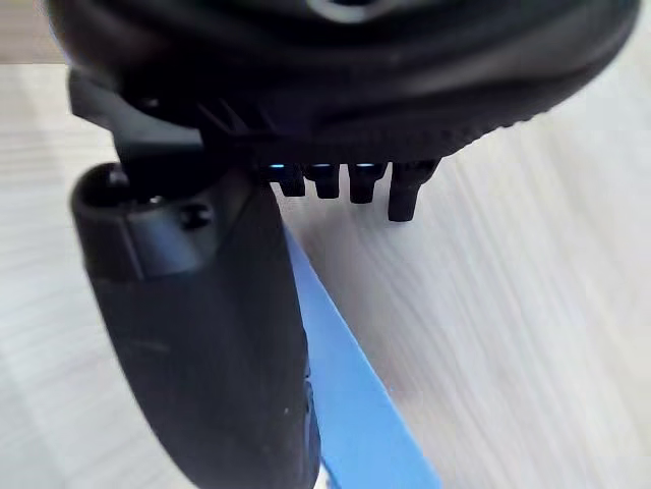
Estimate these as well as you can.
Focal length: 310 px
pixel <316, 459> z-depth ... 4.1 inches
more distant: pixel <333, 359> or pixel <280, 226> ... pixel <333, 359>
estimated depth of pixel <228, 340> ... 2.2 inches
farther of pixel <373, 19> and pixel <314, 160> ... pixel <314, 160>
estimated depth of pixel <430, 215> ... 6.8 inches
